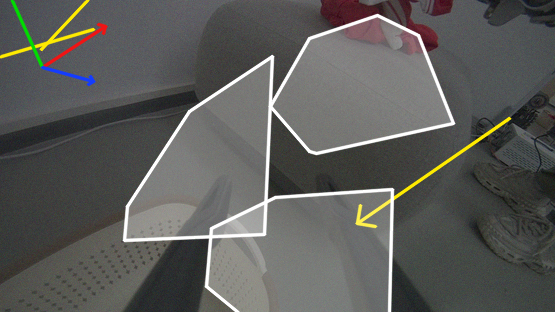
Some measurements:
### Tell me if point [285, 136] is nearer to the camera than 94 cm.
yes

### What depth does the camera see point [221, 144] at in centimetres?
59.9

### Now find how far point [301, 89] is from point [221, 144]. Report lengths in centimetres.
33.4

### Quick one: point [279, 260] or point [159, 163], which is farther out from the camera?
point [159, 163]

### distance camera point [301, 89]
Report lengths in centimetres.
33.9

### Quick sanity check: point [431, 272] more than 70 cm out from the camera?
no

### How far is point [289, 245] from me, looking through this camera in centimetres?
45.2

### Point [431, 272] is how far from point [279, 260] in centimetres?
39.5

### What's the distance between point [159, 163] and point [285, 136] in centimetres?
31.7

